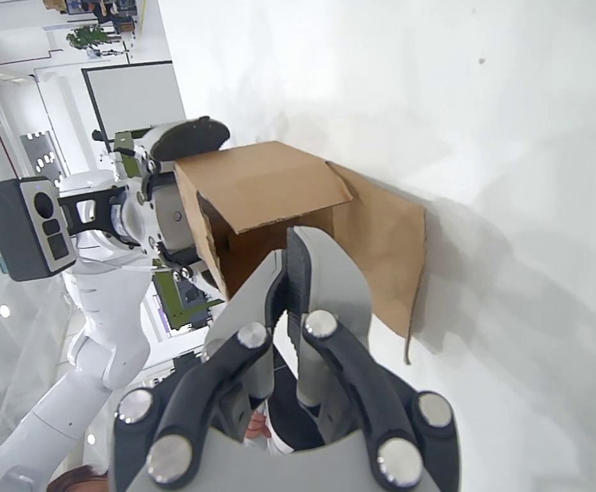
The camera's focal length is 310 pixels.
- distance camera to the spot at pixel [424, 272]: 5.6 inches
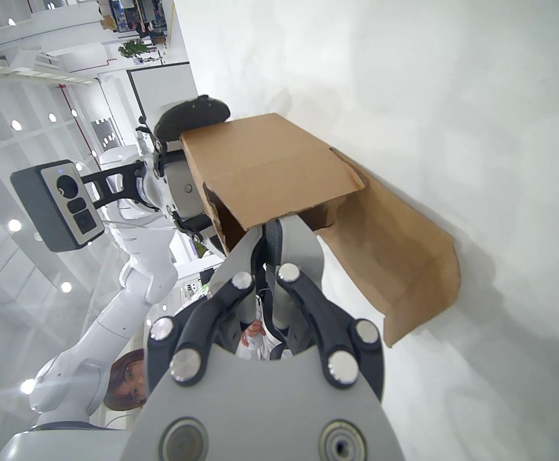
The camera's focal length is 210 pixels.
- distance camera to the spot at pixel [456, 242]: 3.0 inches
